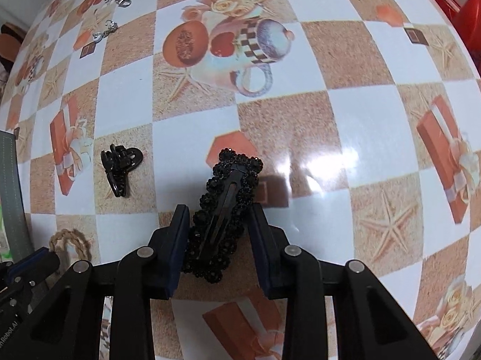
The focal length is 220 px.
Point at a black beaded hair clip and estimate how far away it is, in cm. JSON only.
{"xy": [218, 226], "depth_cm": 10.9}
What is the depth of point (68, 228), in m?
0.166
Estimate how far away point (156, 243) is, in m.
0.084
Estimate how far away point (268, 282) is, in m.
0.065
